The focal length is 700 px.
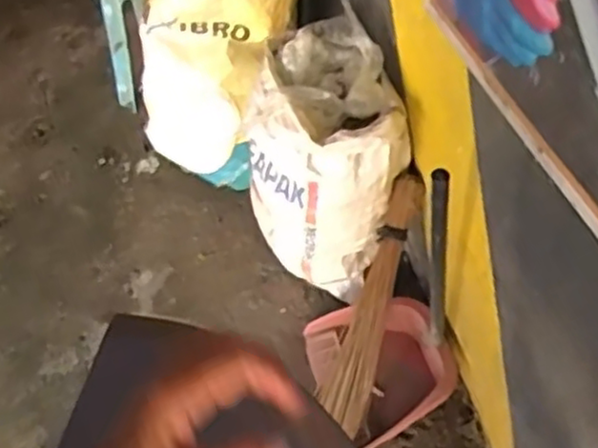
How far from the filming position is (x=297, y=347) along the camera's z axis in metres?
1.69

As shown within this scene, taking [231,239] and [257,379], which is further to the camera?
[231,239]

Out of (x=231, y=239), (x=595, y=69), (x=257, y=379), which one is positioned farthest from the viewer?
(x=231, y=239)

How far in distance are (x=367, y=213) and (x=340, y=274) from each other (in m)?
0.23

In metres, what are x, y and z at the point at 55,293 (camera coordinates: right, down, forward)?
(-0.581, 0.159, 1.735)

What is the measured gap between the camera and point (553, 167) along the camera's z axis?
76.3cm

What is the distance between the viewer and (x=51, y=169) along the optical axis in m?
2.02

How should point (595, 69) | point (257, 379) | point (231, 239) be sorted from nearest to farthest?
point (257, 379) < point (595, 69) < point (231, 239)

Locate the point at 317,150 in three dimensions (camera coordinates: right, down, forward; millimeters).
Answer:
(35, -140, 1294)

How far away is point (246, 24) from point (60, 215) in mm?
722

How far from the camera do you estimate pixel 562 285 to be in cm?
96.5

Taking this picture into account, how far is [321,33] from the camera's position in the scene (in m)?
1.46

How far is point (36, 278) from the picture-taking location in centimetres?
175.2

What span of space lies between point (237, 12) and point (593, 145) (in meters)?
1.02

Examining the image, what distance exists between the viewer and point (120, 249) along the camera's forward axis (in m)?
1.81

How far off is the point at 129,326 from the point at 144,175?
1.34 metres

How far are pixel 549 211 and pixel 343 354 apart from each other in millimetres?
664

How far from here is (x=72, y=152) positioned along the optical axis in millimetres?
2050

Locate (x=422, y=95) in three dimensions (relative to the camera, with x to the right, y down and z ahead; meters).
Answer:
(0.249, -0.261, 1.387)

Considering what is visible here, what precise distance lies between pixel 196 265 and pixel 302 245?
14.01 inches

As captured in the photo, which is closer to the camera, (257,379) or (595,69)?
(257,379)

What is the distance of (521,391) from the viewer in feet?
4.03
